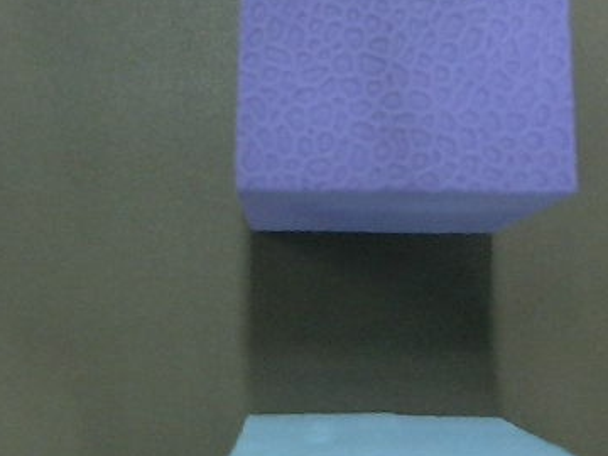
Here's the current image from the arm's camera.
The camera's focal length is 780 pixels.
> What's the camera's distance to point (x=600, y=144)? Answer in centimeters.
Looks like 20.0 cm.
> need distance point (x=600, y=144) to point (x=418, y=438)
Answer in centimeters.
It comes to 9.3 cm.
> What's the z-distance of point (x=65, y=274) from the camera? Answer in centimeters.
Roughly 19.3 cm.
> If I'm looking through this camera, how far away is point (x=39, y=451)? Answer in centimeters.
Its depth is about 18.9 cm.
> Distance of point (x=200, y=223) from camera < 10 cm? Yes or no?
no
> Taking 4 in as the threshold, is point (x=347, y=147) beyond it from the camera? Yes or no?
yes
